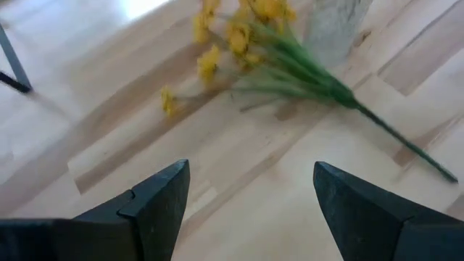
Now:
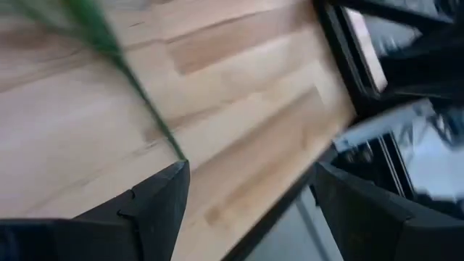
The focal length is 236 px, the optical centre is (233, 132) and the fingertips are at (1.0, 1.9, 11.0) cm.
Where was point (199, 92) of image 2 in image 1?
[432, 104]
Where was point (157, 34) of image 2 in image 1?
[367, 70]
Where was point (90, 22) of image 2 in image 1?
[321, 81]
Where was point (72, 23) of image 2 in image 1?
[304, 88]
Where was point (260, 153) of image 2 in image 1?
out of view
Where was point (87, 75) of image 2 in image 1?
[330, 121]
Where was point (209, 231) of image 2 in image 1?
out of view
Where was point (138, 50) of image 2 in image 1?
[359, 88]
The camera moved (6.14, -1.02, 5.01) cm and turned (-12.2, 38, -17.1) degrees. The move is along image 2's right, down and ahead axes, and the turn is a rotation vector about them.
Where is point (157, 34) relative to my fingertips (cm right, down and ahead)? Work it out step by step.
Same point in image 1: (367, 70)
Lens distortion: small
Without the rotation = (367, 70) rotated by (12.2, -38, 17.1) degrees = (221, 42)
Parallax in x = 221 - 157 = 64 px
Pixels from centre = 221 - 233 = -12 px
Depth = (focal length · move right - pixels from centre · move ahead) / parallax = (236 · 6.14 - (-12) · 5.01) / 64 = (1449.04 - (-60.12)) / 64 = 1509.16 / 64 = 23.6 cm
Right of the camera = (x - centre x) · depth / focal length = (157 - 233) · 23.6 / 236 = -7.6 cm
Down from the camera = (y - centre y) · depth / focal length = (34 - 132) · 23.6 / 236 = -9.8 cm
From the fingertips = (right, down, depth) - fingertips = (-7.6, -9.8, 23.6) - (1.0, 1.9, 11.0) = (-8.6, -11.7, 12.6) cm
Between the fingers? no
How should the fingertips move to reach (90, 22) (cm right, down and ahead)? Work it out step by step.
Same point in image 1: (321, 81)
Lens distortion: small
Without the rotation = (321, 81) rotated by (12.2, -38, 17.1) degrees = (180, 33)
Parallax in x = 180 - 90 = 90 px
Pixels from centre = 180 - 233 = -53 px
Depth = (focal length · move right - pixels from centre · move ahead) / parallax = (236 · 6.14 - (-53) · 5.01) / 90 = (1449.04 - (-265.53)) / 90 = 1714.57 / 90 = 19.1 cm
Right of the camera ≈ -11.7 cm
Down from the camera ≈ -9.1 cm
From the fingertips = (right, down, depth) - fingertips = (-11.7, -9.1, 19.1) - (1.0, 1.9, 11.0) = (-12.7, -11.0, 8.1) cm
Between the fingers? no
